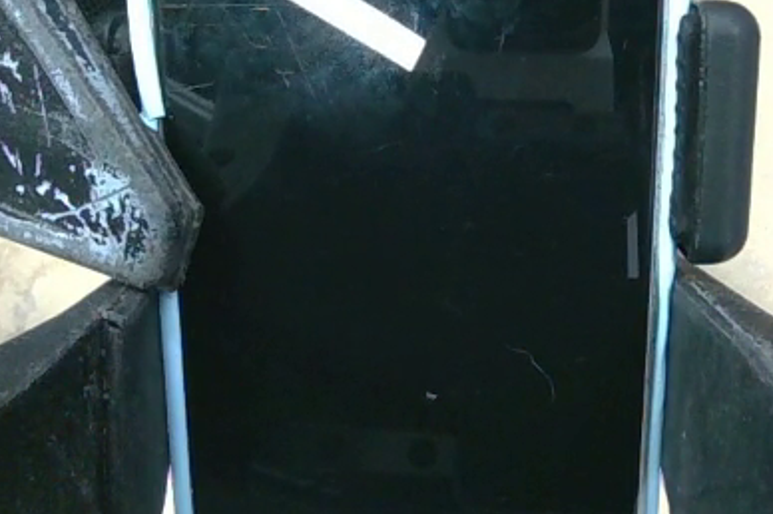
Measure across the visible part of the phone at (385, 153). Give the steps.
Real span ~ 6.8 cm
Endpoints: (174, 153), (670, 153)
Span in the image = 670 - 174 = 496 px
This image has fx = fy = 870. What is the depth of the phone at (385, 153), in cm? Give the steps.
Distance = focal length * real span / span in the image = 870 * 6.8 / 496 = 11.9 cm
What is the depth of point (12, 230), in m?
0.118
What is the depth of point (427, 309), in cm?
12.1
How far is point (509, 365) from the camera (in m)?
0.122
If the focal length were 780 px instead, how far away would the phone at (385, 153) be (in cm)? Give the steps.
Distance = focal length * real span / span in the image = 780 * 6.8 / 496 = 10.7 cm
